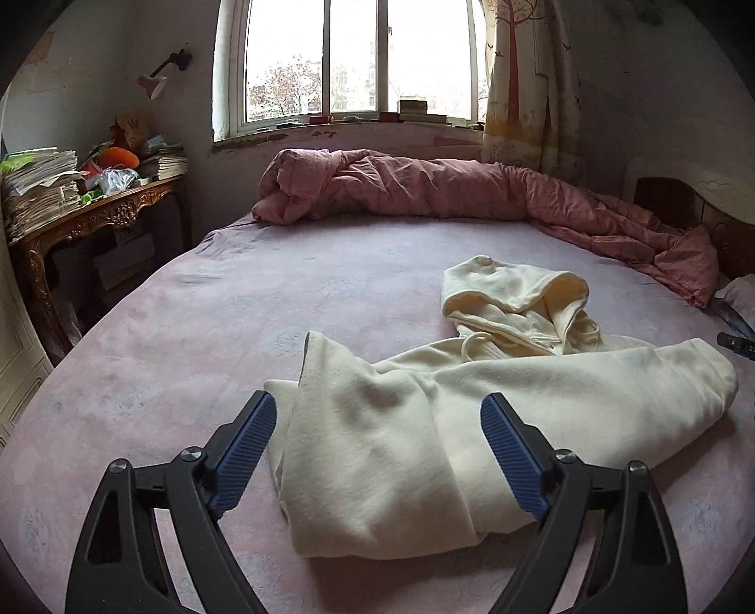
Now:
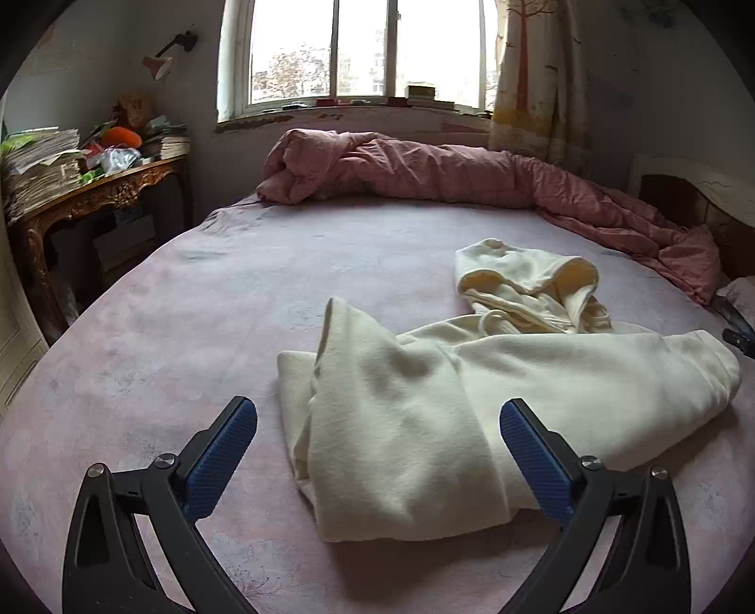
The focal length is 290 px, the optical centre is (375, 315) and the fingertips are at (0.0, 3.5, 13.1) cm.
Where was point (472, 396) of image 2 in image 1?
[443, 424]
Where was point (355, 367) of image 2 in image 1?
[327, 400]
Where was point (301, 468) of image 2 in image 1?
[280, 491]
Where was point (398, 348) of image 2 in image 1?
[370, 381]
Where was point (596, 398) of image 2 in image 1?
[574, 423]
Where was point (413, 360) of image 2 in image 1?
[383, 392]
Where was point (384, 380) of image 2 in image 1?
[355, 412]
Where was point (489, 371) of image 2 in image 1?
[464, 398]
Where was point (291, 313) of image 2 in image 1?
[280, 340]
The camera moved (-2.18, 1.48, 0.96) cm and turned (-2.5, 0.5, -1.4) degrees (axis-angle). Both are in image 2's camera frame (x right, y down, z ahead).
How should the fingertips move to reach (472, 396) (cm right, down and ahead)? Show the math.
In image 1: (443, 424)
Lens distortion: small
With the camera's turn undone = (443, 424) rotated by (2.5, -0.5, 1.4) degrees = (437, 411)
Shift in x = 437 - 472 = -35 px
Pixels from centre = 437 - 375 = 62 px
Depth = (focal length * move right - pixels from centre * move ahead) / shift = (290 * (-2.18) - 62 * 0.96) / (-35) = (-632.2 - 59.52) / (-35) = -691.72 / (-35) = 19.8 cm
Right of the camera: about 7.1 cm
Down from the camera: about 5.9 cm
From the fingertips = (right, down, depth) - fingertips = (7.1, 5.9, 19.8) - (0.0, 3.5, 13.1) = (7.1, 2.4, 6.7) cm
Between the fingers? no
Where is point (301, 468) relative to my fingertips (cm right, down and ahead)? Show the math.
In image 1: (280, 491)
Lens distortion: too large to triangulate
Depth: about 16.3 cm
Right of the camera: about -4.7 cm
Down from the camera: about 9.8 cm
From the fingertips = (right, down, depth) - fingertips = (-4.7, 9.8, 16.3) - (0.0, 3.5, 13.1) = (-4.7, 6.3, 3.2) cm
Between the fingers? no
